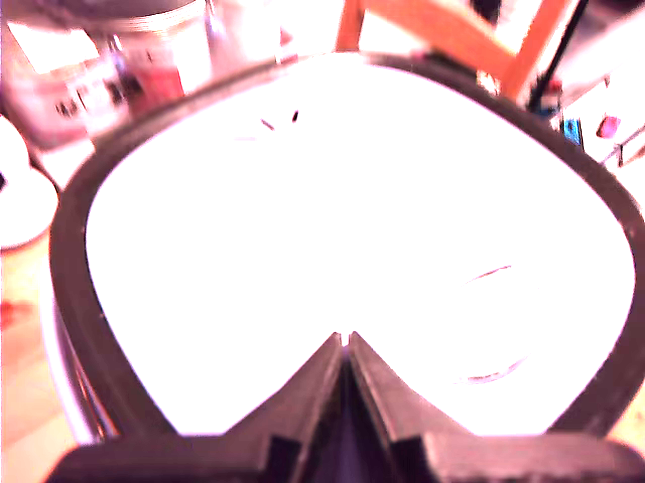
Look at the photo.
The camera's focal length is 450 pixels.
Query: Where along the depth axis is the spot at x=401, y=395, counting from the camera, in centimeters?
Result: The spot at x=401, y=395 sits about 9.2 centimetres away.
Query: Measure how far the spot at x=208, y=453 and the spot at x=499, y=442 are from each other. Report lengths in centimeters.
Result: ~3.5 centimetres
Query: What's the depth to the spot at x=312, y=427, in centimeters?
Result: Looks like 8.3 centimetres.
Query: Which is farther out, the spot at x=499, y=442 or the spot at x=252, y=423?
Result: The spot at x=252, y=423 is deeper.
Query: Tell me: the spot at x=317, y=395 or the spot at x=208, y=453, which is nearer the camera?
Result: The spot at x=208, y=453.
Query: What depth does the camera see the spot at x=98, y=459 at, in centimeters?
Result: Roughly 5.6 centimetres.
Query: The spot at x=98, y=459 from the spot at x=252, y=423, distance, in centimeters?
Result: Around 3.2 centimetres, point to point.
